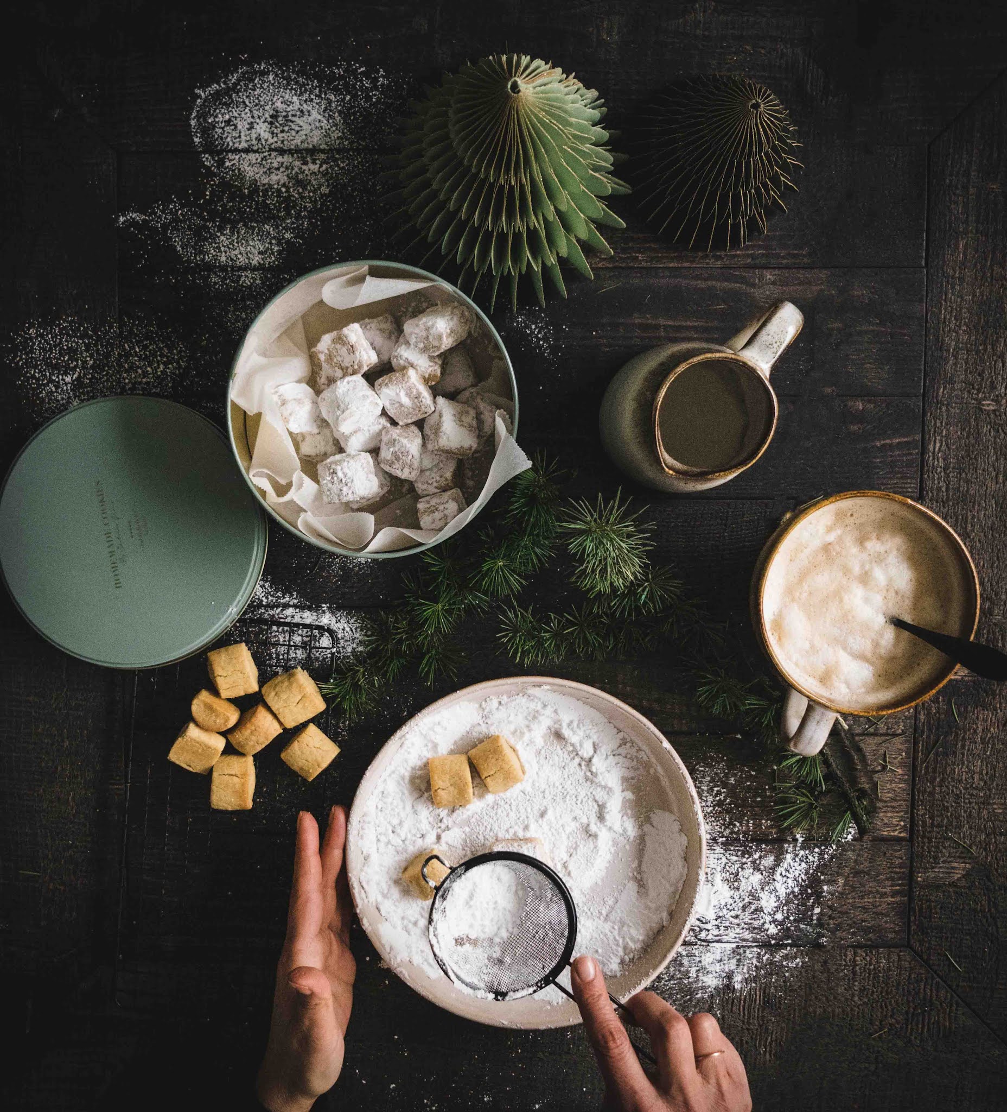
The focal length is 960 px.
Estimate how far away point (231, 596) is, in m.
0.555
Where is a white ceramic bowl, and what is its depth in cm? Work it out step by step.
Location: (673, 803)
Edge pixels: (422, 993), (662, 736)
Apparent size = sqrt((662 - 422)^2 + (993 - 736)^2) = 352 px
Actual size: about 20.1 cm
Distance from the camera = focal length * actual size / apparent size = 960 * 20.1 / 352 = 54.8 cm
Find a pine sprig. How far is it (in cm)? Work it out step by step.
Location: (581, 625)
Edge pixels: (421, 563), (866, 807)
Apparent size = sqrt((866 - 421)^2 + (807 - 563)^2) = 508 px
Actual size: about 30.3 cm
Distance from the camera = focal length * actual size / apparent size = 960 * 30.3 / 508 = 57.3 cm
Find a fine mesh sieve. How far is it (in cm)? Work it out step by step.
Location: (505, 927)
Edge pixels: (422, 864), (651, 1057)
Apparent size = sqrt((651 - 422)^2 + (1057 - 864)^2) = 299 px
Actual size: about 16.9 cm
Distance from the camera = focal length * actual size / apparent size = 960 * 16.9 / 299 = 54.3 cm
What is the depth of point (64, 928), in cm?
59.2
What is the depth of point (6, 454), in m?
0.585
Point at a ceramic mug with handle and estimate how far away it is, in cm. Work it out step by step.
Location: (916, 682)
Edge pixels: (785, 739), (929, 511)
Apparent size = sqrt((929 - 785)^2 + (739 - 511)^2) = 270 px
Actual size: about 14.7 cm
Distance from the camera = focal length * actual size / apparent size = 960 * 14.7 / 270 = 52.3 cm
